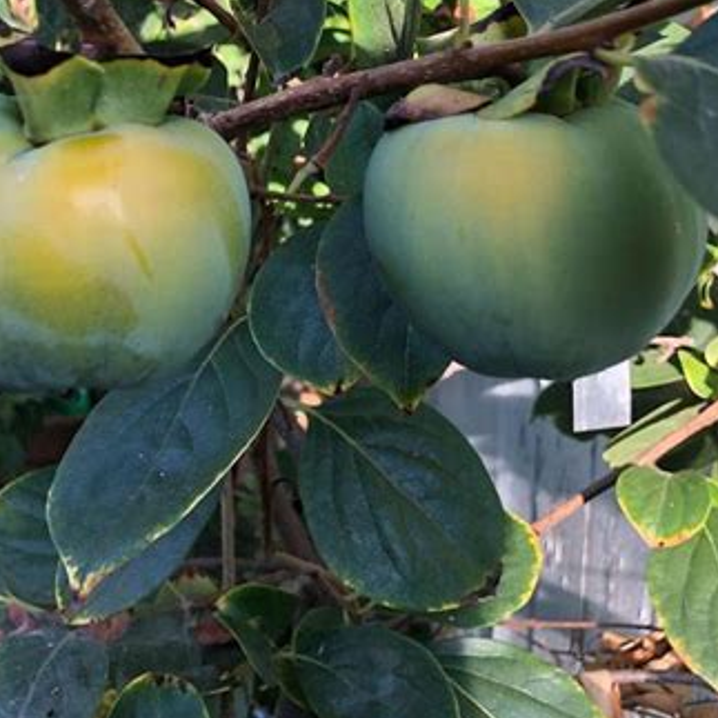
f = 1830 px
the green calyx leaf near (94, 90) len (centimetres) = 3.8
distance the yellow-green persimmon near (65, 245) to the green calyx leaf near (94, 90) (centimetres) = 3.5
